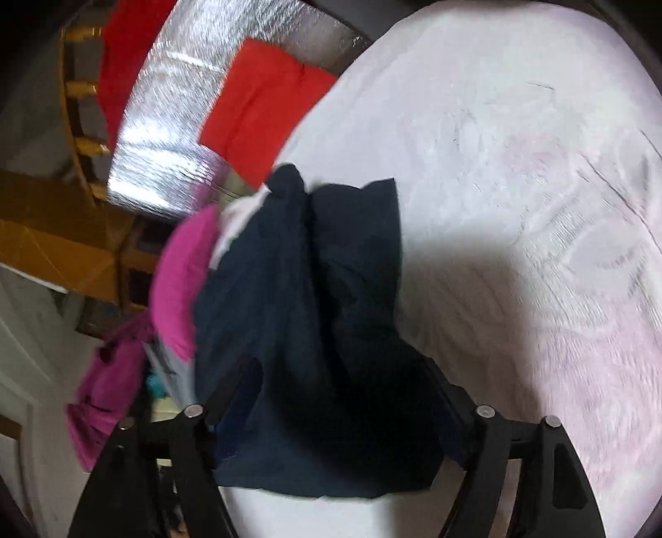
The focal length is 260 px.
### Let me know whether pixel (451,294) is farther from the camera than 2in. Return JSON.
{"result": true}

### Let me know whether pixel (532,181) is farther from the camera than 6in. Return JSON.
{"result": false}

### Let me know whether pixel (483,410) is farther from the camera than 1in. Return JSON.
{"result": true}

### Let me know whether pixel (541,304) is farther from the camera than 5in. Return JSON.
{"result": false}

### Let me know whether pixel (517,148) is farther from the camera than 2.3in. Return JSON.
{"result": true}

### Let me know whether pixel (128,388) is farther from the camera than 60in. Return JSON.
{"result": false}

